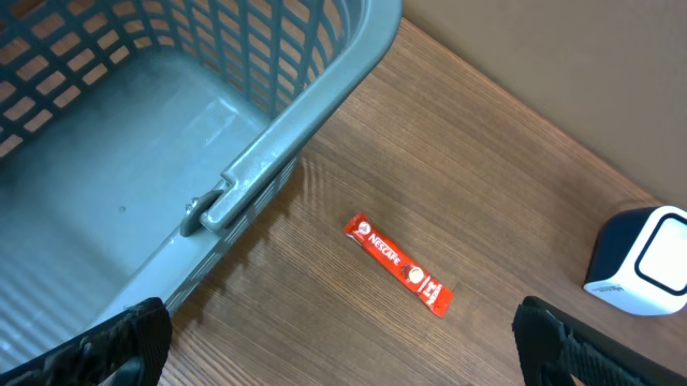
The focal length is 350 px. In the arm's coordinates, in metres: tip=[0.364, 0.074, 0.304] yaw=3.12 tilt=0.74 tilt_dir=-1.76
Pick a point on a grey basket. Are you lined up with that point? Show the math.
Grey basket: pixel (239, 71)
Spot straight below the gripper: (299, 297)
Offset right in the image ≈ -0.078 m
Offset up in the image ≈ 0.234 m
Image right, in the arm's axes = (cos(yaw), sin(yaw)) = (cos(3.12), sin(3.12)) = (-1.000, 0.022)
Image up, in the arm's axes = (-sin(yaw), cos(yaw)) = (-0.022, -1.000)
Move = offset right * image right + offset up * image up = -0.078 * (-1.000, 0.022) + 0.234 * (-0.022, -1.000) = (0.073, -0.236) m
Target = tip + move = (0.364, 0.074) + (0.073, -0.236) = (0.437, -0.162) m
Distance to move = sqrt(0.073^2 + (-0.236)^2) = 0.247 m
Lined up (within 0.02 m)? 0.247 >= 0.02, so no
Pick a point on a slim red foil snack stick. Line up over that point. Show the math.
Slim red foil snack stick: pixel (435, 295)
Spot straight below the gripper: (299, 297)
Offset right in the image ≈ 0.163 m
Offset up in the image ≈ 0.005 m
Image right, in the arm's axes = (cos(yaw), sin(yaw)) = (cos(3.12), sin(3.12)) = (-1.000, 0.022)
Image up, in the arm's axes = (-sin(yaw), cos(yaw)) = (-0.022, -1.000)
Move = offset right * image right + offset up * image up = 0.163 * (-1.000, 0.022) + 0.005 * (-0.022, -1.000) = (-0.163, -0.001) m
Target = tip + move = (0.364, 0.074) + (-0.163, -0.001) = (0.201, 0.073) m
Distance to move = sqrt((-0.163)^2 + (-0.001)^2) = 0.163 m
Already lined up (within 0.02 m)? 0.163 >= 0.02, so no
